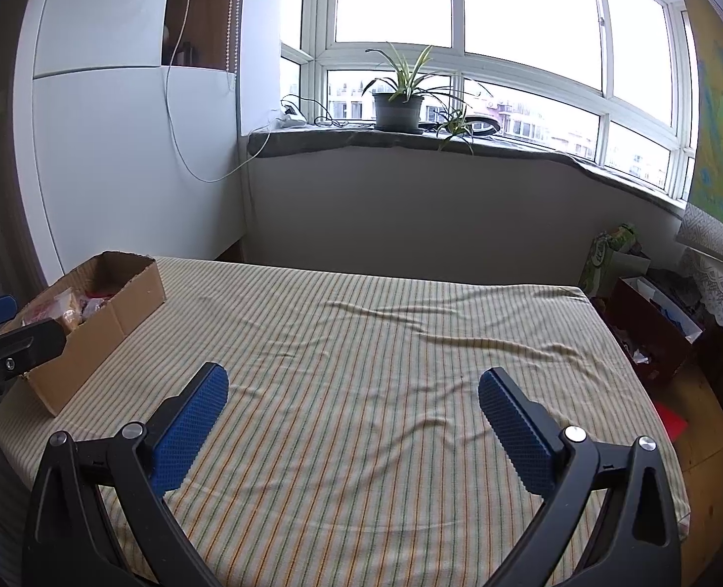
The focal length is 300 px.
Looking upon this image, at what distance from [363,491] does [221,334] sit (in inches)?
9.33

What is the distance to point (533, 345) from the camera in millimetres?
328

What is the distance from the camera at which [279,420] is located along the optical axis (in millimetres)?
239

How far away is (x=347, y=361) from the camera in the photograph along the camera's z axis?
12.12 inches

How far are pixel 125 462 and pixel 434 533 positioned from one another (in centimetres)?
19.9

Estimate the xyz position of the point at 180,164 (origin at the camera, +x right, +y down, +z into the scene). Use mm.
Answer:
(-409, -290, 554)

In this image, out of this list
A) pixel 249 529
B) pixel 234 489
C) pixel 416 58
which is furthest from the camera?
pixel 416 58

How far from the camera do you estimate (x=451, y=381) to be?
28.6cm

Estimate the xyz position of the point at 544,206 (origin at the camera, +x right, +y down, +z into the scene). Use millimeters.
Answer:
(517, -238, 720)

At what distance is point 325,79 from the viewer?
125.3 centimetres

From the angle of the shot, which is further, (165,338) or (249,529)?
(165,338)

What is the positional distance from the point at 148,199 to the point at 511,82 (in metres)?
1.59

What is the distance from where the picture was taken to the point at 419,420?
9.64 inches

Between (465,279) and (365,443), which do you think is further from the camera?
(465,279)

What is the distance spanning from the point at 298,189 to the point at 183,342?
61.4cm

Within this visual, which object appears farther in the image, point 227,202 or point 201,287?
point 227,202

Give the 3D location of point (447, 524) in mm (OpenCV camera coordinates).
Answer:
(62, 164, 164)

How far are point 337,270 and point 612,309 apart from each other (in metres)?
0.83

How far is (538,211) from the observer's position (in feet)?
2.40

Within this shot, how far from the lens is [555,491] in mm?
46

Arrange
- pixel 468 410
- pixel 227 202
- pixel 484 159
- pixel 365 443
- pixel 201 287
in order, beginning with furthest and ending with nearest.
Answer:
pixel 227 202
pixel 484 159
pixel 201 287
pixel 468 410
pixel 365 443

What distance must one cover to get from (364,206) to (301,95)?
923 millimetres

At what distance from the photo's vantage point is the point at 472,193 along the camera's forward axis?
73.8 cm
